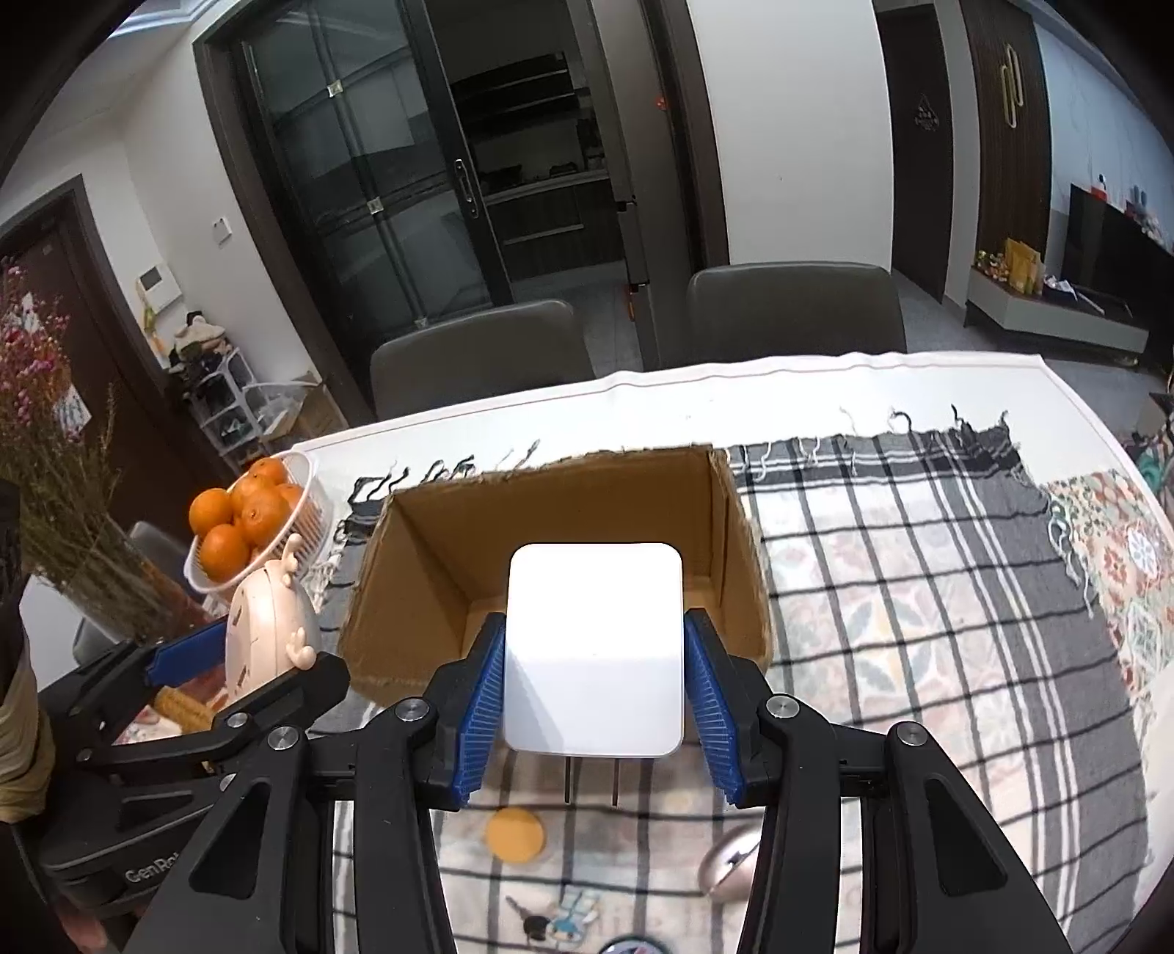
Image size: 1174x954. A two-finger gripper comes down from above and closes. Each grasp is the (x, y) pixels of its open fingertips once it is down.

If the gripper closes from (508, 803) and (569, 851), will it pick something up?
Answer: Yes

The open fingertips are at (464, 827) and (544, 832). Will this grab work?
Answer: No

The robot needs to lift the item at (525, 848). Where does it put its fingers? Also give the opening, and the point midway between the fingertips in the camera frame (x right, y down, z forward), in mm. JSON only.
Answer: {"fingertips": [[526, 875], [530, 798]], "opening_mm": 60, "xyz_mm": [-46, 231, 251]}

